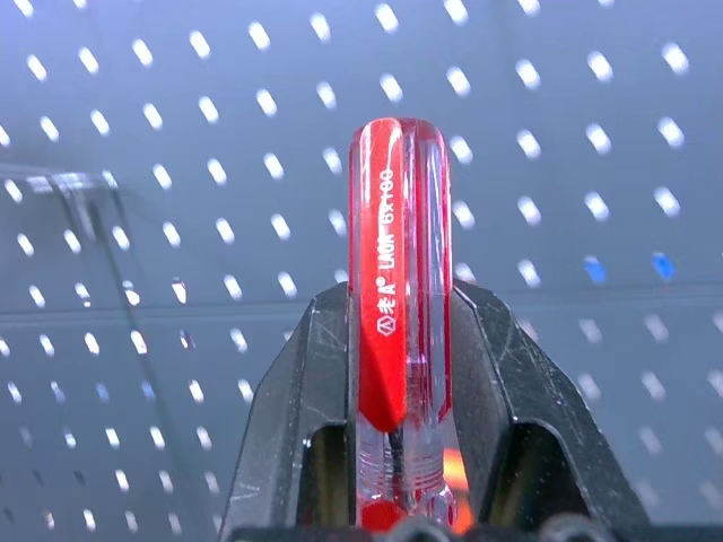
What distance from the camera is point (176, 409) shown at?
0.216 m

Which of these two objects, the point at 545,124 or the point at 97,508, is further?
the point at 97,508

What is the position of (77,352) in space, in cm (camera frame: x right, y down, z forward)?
(-13.9, 4.0, 21.7)

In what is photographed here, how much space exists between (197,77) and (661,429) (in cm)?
24.8

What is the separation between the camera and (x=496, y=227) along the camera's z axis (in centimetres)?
18.3

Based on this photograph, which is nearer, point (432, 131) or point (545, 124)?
point (432, 131)

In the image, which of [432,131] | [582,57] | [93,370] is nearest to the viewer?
[432,131]

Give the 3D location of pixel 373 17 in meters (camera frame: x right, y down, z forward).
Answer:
(0.005, -0.100, 0.173)

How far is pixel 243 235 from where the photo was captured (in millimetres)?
197

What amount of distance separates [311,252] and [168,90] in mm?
91

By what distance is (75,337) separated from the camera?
0.706ft

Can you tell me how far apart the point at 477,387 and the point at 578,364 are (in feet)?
0.462

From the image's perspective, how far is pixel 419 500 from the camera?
84mm

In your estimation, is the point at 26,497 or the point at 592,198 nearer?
the point at 592,198

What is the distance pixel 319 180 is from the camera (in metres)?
0.187

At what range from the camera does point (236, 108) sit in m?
0.185

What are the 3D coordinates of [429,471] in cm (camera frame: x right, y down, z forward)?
(1.3, 3.8, 8.5)

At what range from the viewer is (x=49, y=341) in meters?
0.217

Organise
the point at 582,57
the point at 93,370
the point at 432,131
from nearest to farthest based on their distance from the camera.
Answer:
1. the point at 432,131
2. the point at 582,57
3. the point at 93,370

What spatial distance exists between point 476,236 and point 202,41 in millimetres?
138

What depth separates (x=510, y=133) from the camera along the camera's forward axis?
0.575 ft

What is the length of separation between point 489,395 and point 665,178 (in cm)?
15.5
